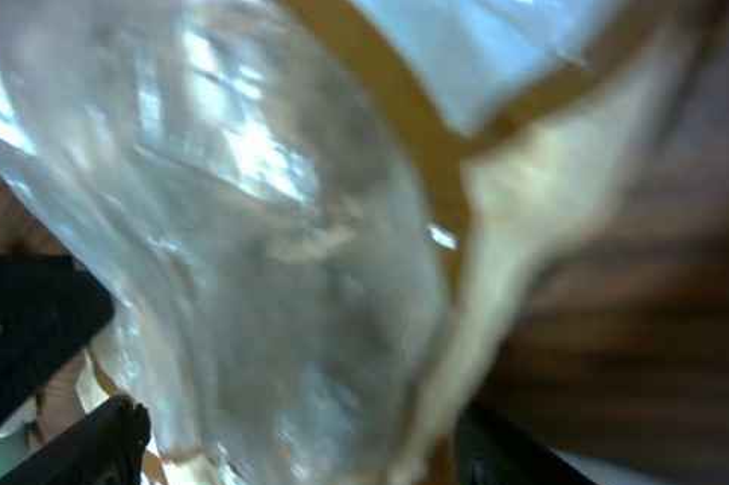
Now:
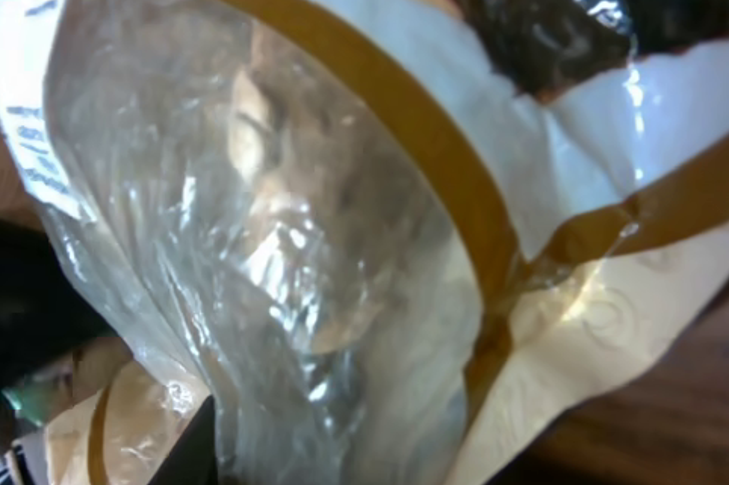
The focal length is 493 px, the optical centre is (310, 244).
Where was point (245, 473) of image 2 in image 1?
on the gripper
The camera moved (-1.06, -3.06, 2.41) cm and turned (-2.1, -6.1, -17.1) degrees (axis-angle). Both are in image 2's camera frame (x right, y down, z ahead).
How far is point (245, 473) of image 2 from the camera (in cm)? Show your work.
Match in image 1: it moves with the camera, so can't triangulate
Depth by eye: about 6.9 cm
